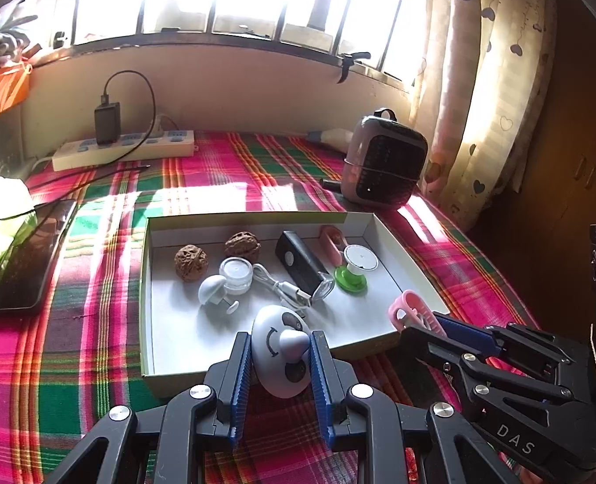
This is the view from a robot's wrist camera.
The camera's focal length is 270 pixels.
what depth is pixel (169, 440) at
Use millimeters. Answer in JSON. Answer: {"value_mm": 48}
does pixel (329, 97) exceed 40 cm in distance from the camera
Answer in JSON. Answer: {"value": true}
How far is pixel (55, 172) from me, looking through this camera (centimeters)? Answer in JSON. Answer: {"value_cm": 30.0}
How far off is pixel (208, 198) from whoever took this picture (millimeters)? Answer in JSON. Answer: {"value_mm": 313}
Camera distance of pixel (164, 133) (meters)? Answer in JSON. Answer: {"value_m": 0.406}
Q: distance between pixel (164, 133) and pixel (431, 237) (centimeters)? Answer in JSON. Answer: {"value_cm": 47.4}
